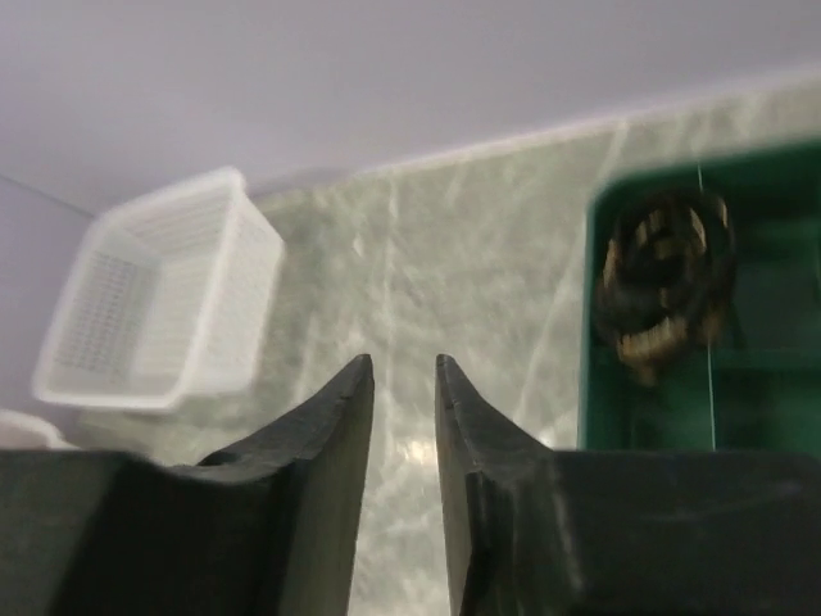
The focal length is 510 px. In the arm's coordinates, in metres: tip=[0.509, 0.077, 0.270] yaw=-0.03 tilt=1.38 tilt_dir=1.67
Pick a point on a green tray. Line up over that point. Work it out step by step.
Green tray: pixel (748, 394)
Spot straight below the gripper: (623, 474)
Gap right in the picture ≈ 0.083 m
Gap up in the picture ≈ 0.040 m
Picture right, in the arm's axes = (cos(yaw), sin(yaw)) = (cos(-0.03), sin(-0.03)) = (1.000, -0.030)
Picture up, in the arm's axes = (-sin(yaw), cos(yaw)) = (0.030, 1.000)
Move = gap right × picture right + gap up × picture up = 0.083 × (1.000, -0.030) + 0.040 × (0.030, 1.000) = (0.084, 0.038) m
Target = tip + move = (0.509, 0.077) + (0.084, 0.038) = (0.593, 0.115) m
Length of the move = √(0.084² + 0.038²) = 0.092 m
Lined up to begin with (within 0.02 m)? 0.092 ≥ 0.02, so no
